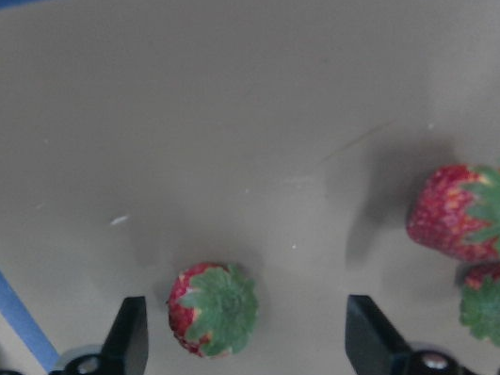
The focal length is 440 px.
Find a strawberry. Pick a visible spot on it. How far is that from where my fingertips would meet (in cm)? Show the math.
Where the fingertips would meet: at (247, 313), depth ≈ 15.9 cm
Strawberry: at (213, 304), depth ≈ 14.2 cm
Forward = object depth − fingertip depth = 14.2 − 15.9 = -1.7 cm
Right of the fingertips ≈ -1.2 cm
Down from the fingertips ≈ -0.7 cm
Total distance = √(forward² + right² + down²) = √((-1.7)² + (-1.2)² + (-0.7)²) = 2.2 cm
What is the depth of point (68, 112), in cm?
11.8
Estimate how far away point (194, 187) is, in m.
0.138
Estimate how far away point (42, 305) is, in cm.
16.3
